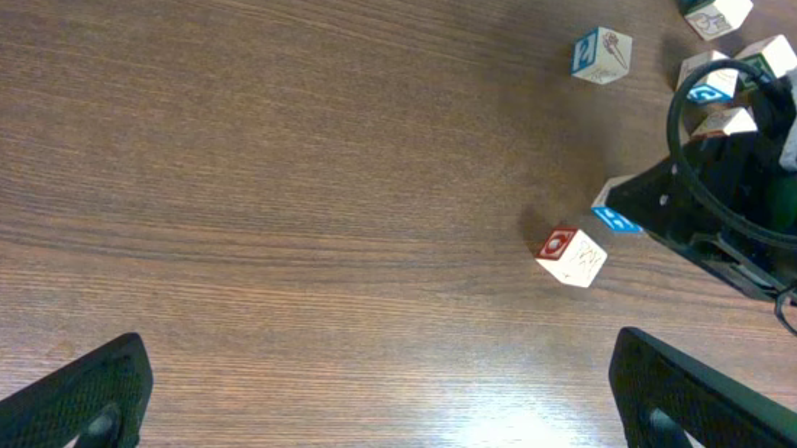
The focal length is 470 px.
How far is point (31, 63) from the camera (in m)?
0.277
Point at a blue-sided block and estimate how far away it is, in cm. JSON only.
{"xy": [609, 221], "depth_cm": 36.4}
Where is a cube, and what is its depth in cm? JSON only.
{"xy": [603, 47], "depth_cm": 34.8}
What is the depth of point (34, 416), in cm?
6.5
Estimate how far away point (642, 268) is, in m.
0.378
